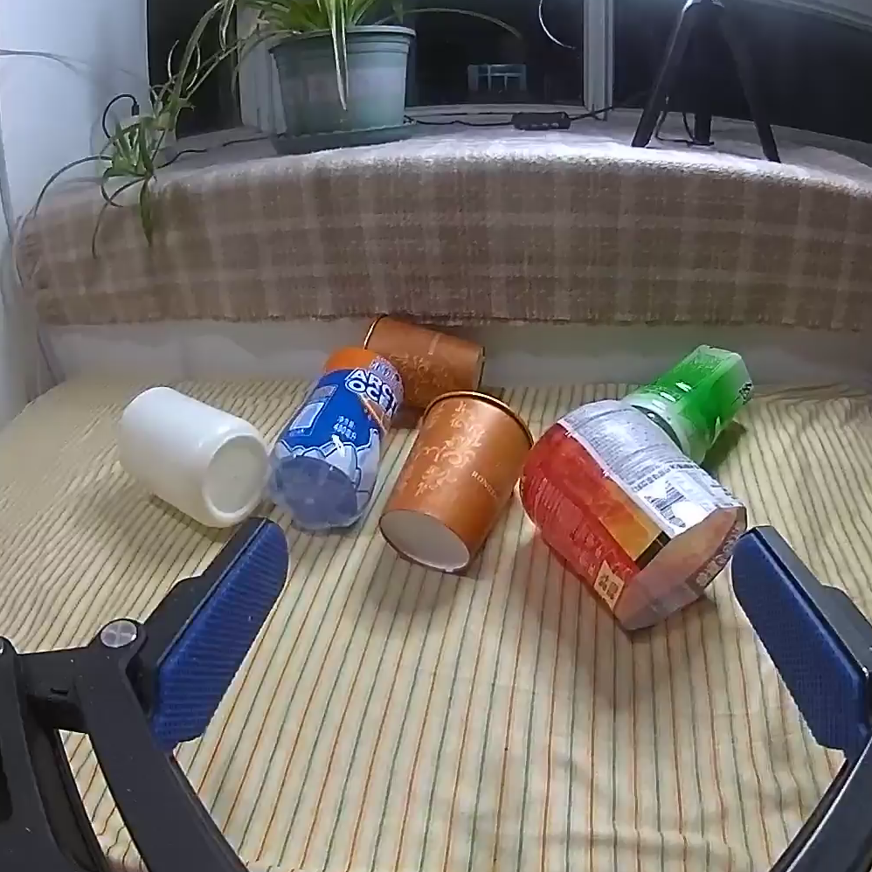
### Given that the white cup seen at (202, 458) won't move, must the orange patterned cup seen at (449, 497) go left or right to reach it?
left

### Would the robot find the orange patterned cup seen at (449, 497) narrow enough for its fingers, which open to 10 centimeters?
yes

